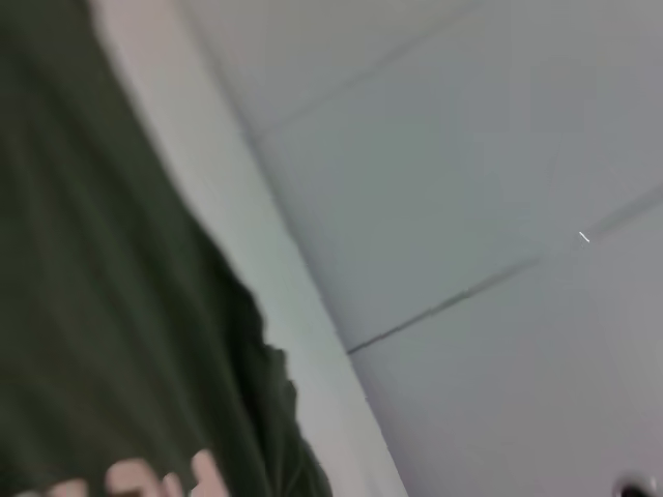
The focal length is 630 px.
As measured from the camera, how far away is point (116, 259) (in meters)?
0.36

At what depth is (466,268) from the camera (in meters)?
0.87

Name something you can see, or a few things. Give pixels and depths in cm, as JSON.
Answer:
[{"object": "shirt", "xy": [94, 312], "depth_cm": 31.5}]

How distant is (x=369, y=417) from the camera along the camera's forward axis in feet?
2.65

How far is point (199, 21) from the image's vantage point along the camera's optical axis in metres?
1.06

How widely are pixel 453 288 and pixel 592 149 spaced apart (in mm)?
262

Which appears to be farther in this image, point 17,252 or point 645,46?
point 645,46

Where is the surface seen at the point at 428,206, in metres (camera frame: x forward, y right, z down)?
(0.903, 0.148, -0.066)

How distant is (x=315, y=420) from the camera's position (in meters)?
0.58

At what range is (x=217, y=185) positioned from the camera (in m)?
0.69

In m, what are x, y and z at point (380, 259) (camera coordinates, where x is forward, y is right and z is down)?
(0.908, 0.081, 0.010)

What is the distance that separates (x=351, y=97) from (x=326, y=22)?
13.4 centimetres

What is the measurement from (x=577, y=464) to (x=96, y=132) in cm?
68.9

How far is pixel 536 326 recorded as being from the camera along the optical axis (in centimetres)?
83.7

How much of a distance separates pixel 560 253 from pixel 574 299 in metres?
0.06

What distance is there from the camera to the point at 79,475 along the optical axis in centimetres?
23.4

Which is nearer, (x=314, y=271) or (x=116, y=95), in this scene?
(x=116, y=95)

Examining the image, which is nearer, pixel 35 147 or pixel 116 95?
pixel 35 147
